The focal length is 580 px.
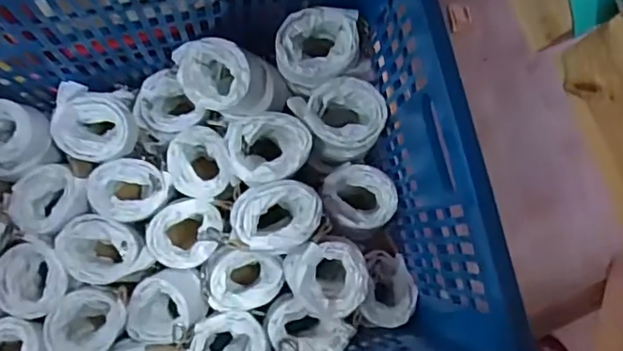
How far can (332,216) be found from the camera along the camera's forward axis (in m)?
0.766

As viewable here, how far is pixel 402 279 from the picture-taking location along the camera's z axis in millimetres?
826

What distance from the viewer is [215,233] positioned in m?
0.747

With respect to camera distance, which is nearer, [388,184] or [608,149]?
[608,149]

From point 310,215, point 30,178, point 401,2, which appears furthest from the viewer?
point 30,178

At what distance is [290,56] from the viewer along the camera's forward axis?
0.707 metres

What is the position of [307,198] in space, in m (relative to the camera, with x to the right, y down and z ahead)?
(-0.005, 0.028, 0.718)

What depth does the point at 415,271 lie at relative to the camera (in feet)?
2.651

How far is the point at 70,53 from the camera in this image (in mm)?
703

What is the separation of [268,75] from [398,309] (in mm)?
374

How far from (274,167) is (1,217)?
37.7 cm

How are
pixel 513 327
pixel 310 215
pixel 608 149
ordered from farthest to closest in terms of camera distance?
pixel 310 215 → pixel 513 327 → pixel 608 149

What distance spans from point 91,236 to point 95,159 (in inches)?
4.33

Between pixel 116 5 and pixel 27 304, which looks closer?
pixel 116 5

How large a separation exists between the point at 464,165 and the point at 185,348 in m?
0.460

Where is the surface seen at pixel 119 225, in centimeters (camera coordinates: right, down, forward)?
(-25.9, 6.7, 79.1)

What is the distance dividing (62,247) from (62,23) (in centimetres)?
30.7

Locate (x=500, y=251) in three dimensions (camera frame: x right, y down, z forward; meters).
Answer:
(0.175, 0.071, 0.529)

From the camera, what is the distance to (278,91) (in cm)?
77.1

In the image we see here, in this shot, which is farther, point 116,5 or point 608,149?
point 116,5

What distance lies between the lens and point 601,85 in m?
0.265

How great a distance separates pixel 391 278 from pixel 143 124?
0.419m

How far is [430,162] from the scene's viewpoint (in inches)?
25.70
